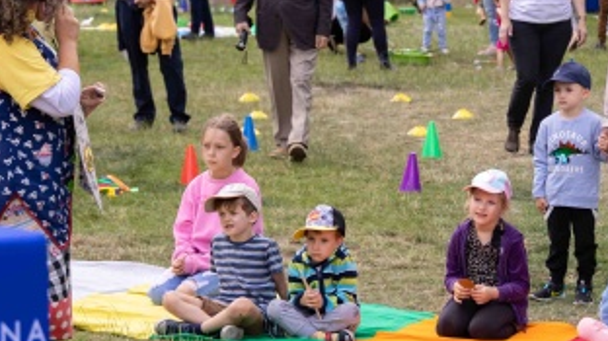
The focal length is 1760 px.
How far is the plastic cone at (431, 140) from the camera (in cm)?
1357.8
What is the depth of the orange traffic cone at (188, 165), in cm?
1210.2
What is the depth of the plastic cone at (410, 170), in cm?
1212.5
